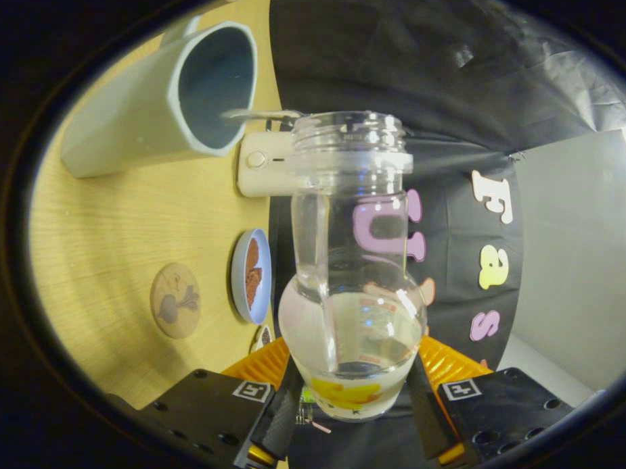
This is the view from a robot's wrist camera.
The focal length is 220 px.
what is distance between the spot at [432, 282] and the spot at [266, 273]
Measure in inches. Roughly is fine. 28 inches
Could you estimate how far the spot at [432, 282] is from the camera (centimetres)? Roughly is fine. 84 centimetres
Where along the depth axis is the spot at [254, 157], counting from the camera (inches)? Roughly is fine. 15 inches
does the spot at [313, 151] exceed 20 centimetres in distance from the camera nope
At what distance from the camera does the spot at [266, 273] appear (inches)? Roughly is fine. 20 inches
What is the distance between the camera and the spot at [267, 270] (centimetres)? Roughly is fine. 53 centimetres
